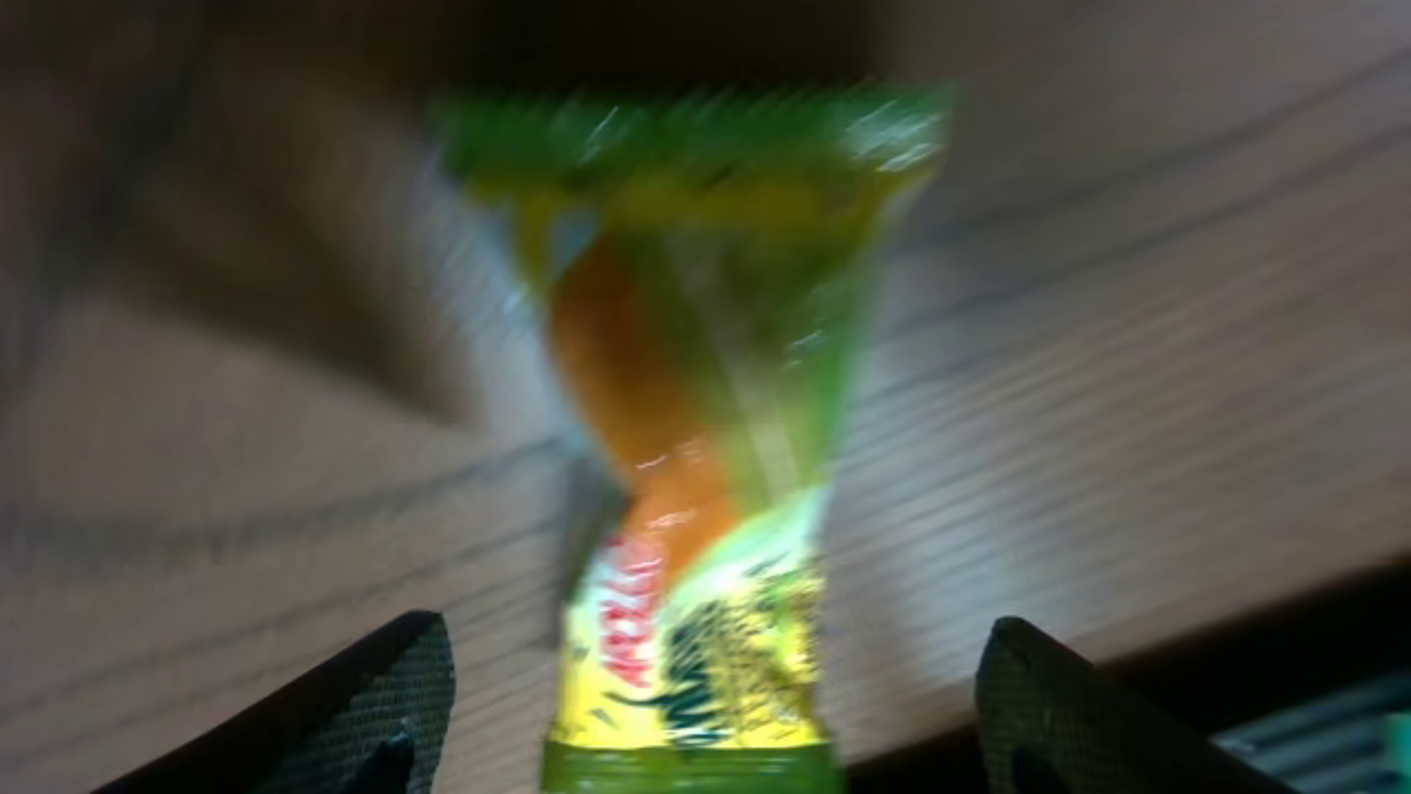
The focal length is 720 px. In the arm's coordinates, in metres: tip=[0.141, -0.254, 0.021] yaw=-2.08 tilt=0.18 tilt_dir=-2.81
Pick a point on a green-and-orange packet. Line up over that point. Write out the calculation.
Green-and-orange packet: at (693, 210)
Where the gripper would land: (694, 582)
Error right in the image ~ 0.000 m
Error up in the image ~ 0.055 m
Image right, in the arm's axes = (cos(yaw), sin(yaw)) = (cos(-2.08), sin(-2.08)) = (-0.487, -0.873)
Image up, in the arm's axes = (-sin(yaw), cos(yaw)) = (0.873, -0.487)
Move = error right * image right + error up * image up = 0.000 * (-0.487, -0.873) + 0.055 * (0.873, -0.487) = (0.048, -0.027) m
New position = tip + move = (0.141, -0.254) + (0.048, -0.027) = (0.189, -0.281) m
Distance to move = sqrt(0.048**2 + (-0.027)**2) = 0.055 m
Lined up before moving (within 0.02 m)? 0.055 >= 0.02, so no
